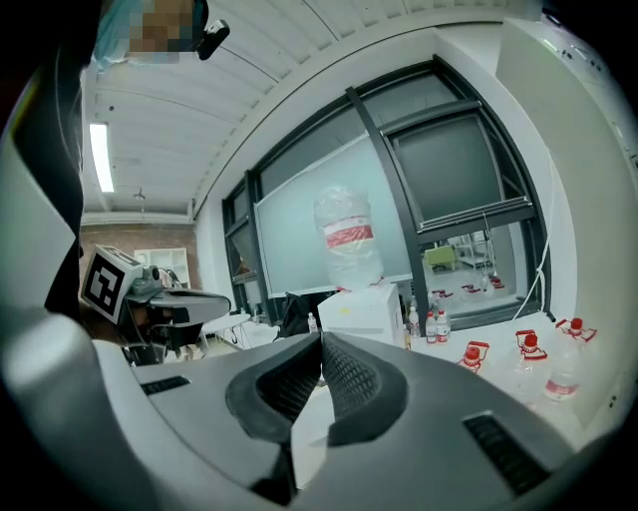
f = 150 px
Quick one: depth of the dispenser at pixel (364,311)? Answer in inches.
21.1 inches
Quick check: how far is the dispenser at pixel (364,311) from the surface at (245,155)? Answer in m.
2.453 meters
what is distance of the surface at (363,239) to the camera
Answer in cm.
60.5 centimeters
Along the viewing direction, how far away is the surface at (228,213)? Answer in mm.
2676 millimeters
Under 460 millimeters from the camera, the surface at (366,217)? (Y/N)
N
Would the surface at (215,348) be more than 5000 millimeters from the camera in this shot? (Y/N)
N
